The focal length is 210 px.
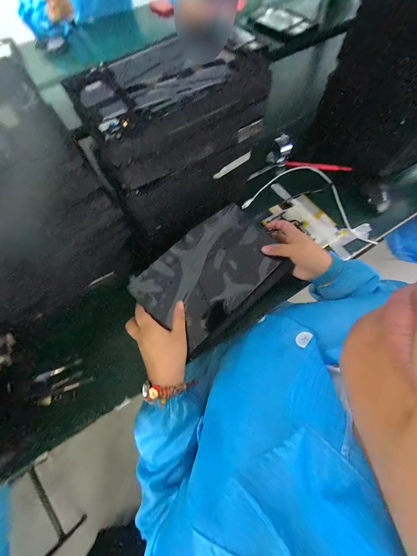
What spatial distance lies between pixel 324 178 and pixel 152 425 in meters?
0.60

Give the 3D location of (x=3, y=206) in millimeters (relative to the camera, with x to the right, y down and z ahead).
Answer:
(-235, -82, 245)

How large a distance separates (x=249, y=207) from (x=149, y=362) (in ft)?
1.21

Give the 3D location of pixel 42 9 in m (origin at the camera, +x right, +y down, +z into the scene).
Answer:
(-0.641, -1.035, 0.827)

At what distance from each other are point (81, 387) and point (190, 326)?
20.2cm

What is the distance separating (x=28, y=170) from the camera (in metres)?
0.24

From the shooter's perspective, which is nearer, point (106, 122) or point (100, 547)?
point (106, 122)

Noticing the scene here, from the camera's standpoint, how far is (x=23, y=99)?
0.715ft

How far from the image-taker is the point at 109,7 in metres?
0.91

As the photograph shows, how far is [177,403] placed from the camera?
0.28 m

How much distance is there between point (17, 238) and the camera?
0.27 m

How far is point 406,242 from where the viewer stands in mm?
773

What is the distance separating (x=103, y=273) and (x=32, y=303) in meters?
0.10

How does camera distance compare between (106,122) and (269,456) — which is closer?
(269,456)

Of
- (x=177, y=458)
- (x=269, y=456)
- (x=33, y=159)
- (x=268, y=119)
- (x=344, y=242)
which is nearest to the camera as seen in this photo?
(x=269, y=456)

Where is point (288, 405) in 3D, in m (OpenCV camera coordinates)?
(0.073, 0.116, 0.195)

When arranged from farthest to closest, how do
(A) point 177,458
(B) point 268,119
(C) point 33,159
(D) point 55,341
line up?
1. (B) point 268,119
2. (D) point 55,341
3. (A) point 177,458
4. (C) point 33,159

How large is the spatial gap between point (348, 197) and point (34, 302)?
76.9cm

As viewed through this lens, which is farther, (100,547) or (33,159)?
(100,547)

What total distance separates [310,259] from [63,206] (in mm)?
370

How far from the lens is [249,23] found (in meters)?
0.83

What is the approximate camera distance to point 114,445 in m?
1.09

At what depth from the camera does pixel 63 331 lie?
0.33 meters
